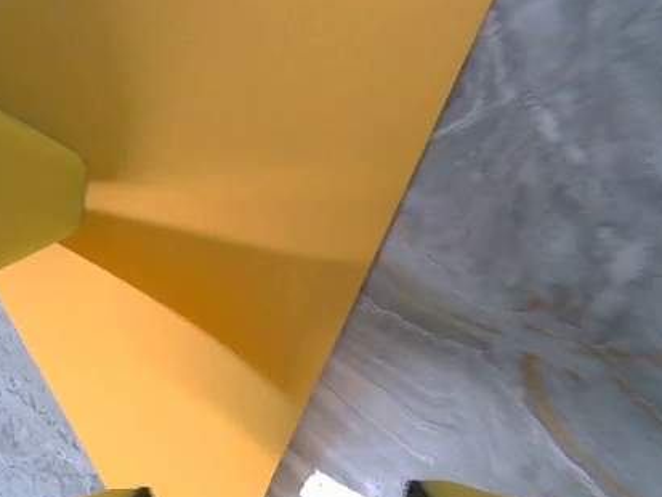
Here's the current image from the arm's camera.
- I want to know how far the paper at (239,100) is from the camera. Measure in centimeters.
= 14.1
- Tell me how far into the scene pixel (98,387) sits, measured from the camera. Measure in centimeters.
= 15.0
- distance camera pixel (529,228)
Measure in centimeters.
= 13.4
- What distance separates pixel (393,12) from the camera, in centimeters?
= 13.9
